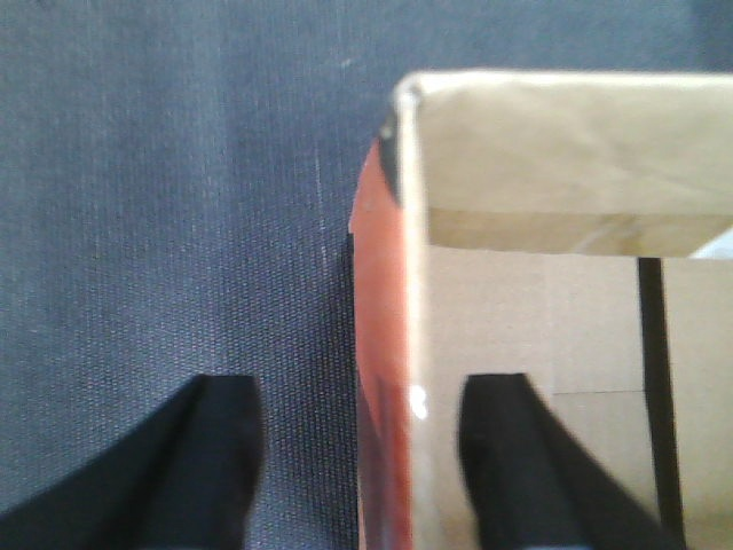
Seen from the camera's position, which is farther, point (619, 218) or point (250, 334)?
point (250, 334)

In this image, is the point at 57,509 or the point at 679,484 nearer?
the point at 57,509

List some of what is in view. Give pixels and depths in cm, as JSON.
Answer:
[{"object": "box", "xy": [550, 149], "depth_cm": 13.1}]

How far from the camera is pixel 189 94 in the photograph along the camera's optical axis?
0.24m

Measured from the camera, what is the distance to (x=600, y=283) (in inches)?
9.81

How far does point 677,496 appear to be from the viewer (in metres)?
0.24

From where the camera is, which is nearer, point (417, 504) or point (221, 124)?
point (417, 504)

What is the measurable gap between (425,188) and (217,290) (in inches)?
4.67

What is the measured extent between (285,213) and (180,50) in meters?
0.08

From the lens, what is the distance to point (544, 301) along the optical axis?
244 mm

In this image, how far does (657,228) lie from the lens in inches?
8.07

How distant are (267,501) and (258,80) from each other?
176 mm

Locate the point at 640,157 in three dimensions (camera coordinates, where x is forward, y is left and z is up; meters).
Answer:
(0.138, -0.070, 0.022)

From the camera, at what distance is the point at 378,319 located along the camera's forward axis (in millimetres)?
126

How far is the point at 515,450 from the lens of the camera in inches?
3.18

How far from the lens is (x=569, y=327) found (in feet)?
0.81

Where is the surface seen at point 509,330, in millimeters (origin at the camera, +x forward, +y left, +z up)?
(241, -67, -35)

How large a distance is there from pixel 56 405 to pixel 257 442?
171 mm
